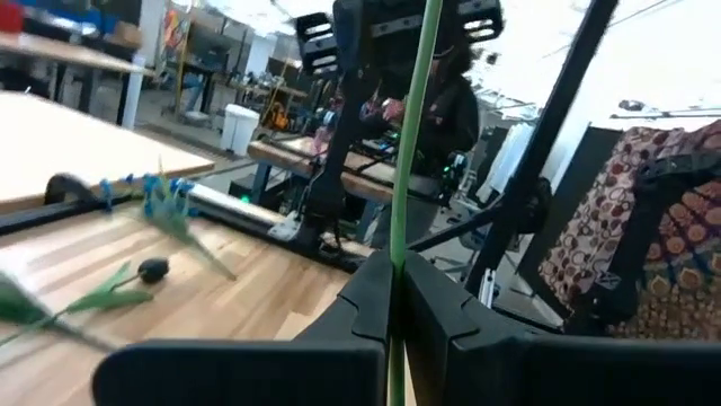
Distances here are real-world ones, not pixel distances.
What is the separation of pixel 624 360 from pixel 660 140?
345.4 cm

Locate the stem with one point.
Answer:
[410,134]

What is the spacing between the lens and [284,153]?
1.82 metres

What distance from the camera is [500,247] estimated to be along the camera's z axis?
0.71 m

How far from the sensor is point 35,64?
9.470 ft

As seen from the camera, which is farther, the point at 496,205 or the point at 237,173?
the point at 237,173

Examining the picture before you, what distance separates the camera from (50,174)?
742 mm

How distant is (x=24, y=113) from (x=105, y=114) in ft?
10.47

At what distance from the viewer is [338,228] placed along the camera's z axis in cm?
78.8

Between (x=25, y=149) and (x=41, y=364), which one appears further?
(x=25, y=149)

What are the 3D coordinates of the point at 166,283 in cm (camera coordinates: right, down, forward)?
(-28.8, 11.4, 53.0)

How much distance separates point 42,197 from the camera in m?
0.66

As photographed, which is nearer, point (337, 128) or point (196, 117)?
point (337, 128)

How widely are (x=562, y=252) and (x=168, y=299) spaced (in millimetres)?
3584

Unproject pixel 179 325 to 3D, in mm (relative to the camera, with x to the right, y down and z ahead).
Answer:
(-233, 152, 461)

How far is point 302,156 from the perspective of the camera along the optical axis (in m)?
1.88

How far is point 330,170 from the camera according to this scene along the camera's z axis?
2.420 feet

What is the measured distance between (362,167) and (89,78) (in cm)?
271.0
